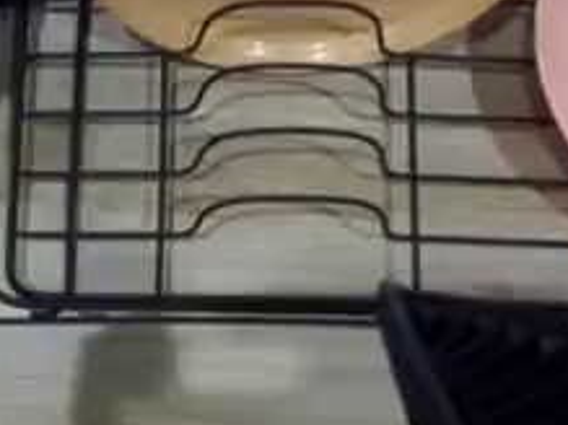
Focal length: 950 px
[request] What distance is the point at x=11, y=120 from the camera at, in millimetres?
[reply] The point at x=11, y=120 sits about 424mm away.
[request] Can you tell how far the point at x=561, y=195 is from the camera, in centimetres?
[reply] 44.5cm or so.
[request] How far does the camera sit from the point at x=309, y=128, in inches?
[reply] 17.3in or so.
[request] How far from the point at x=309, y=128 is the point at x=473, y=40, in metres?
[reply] 0.086m
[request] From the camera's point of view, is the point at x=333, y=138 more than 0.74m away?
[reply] No.
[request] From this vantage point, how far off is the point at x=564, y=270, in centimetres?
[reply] Close to 43.8cm.
